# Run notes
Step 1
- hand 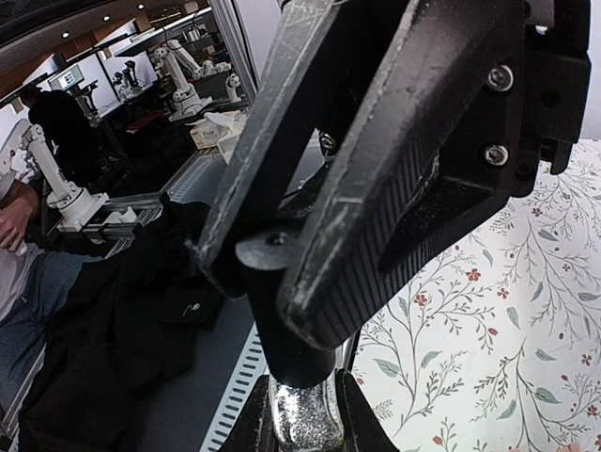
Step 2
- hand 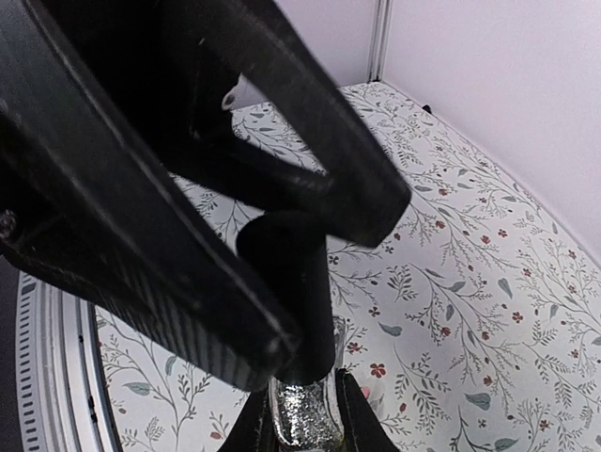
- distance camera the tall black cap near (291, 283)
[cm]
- 5.0 cm
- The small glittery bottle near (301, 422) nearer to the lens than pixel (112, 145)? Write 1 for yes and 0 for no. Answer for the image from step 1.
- 1
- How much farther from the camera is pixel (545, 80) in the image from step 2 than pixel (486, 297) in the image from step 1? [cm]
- 6.9 cm
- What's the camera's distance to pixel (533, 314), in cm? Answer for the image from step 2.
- 33.0 cm
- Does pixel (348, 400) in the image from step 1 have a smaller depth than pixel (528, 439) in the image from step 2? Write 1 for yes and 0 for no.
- 1
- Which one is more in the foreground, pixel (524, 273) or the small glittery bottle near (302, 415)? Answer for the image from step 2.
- The small glittery bottle near (302, 415)
